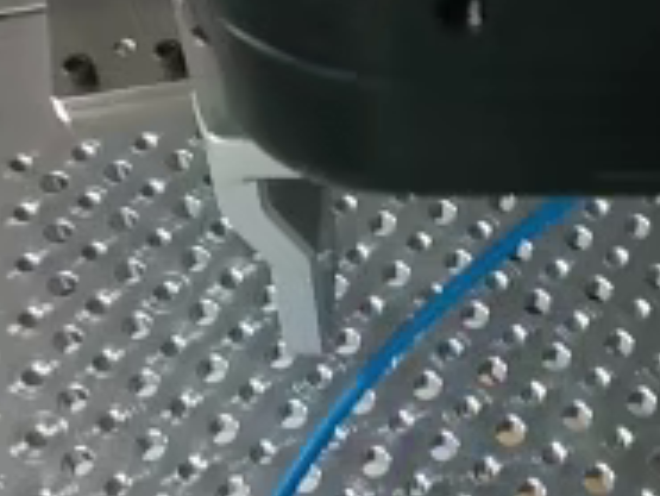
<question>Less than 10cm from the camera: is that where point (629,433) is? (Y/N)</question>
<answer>N.</answer>
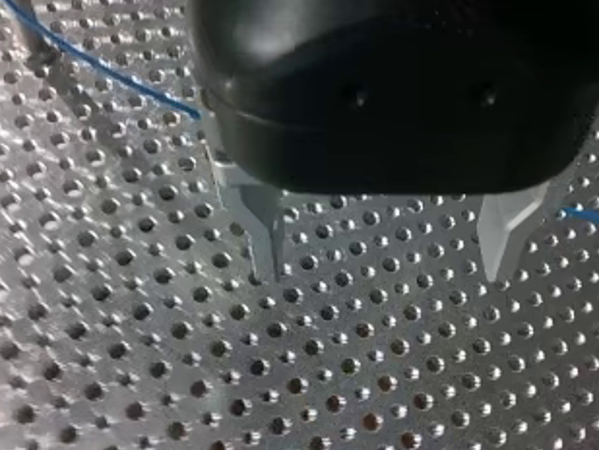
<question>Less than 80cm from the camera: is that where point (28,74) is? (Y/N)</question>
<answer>Y.</answer>
